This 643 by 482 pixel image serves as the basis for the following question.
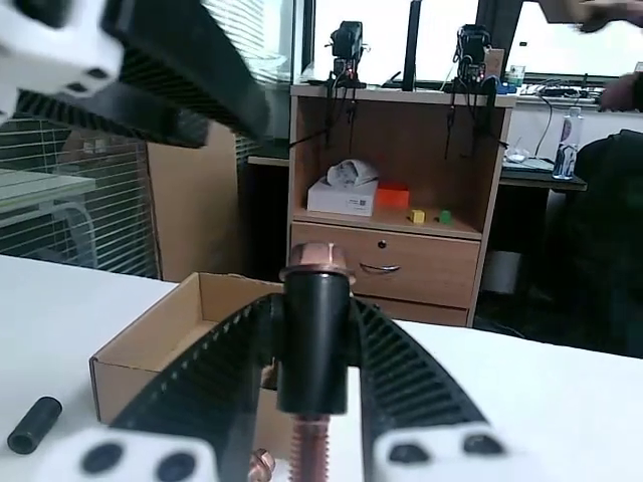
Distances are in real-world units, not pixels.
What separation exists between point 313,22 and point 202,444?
232.5 centimetres

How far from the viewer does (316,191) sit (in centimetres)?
133.3

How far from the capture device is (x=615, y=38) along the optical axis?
1924mm

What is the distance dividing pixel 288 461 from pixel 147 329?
0.15m

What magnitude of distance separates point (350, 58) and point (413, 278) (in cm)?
61.3

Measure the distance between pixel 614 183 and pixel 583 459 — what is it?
5.527 feet

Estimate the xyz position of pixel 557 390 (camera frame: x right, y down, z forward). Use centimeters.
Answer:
(18.9, 12.4, 38.0)

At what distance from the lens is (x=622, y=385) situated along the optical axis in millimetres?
388

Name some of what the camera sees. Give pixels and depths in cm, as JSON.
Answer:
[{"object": "small copper bolt", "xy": [259, 465], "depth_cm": 26.7}, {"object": "box", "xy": [152, 351], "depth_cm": 37.0}, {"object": "loose black sleeve", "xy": [35, 425], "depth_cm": 28.3}]

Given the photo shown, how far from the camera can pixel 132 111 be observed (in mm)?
151

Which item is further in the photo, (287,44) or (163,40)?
(287,44)

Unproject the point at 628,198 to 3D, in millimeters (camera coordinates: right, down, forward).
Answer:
(1091, -158, 1665)

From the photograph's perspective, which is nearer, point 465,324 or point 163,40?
point 163,40

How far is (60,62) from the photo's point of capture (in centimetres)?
9.3

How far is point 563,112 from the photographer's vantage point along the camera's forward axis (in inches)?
76.61

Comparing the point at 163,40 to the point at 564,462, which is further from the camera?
the point at 564,462

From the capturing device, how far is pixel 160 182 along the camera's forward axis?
1222 mm

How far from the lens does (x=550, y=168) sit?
162.9 cm
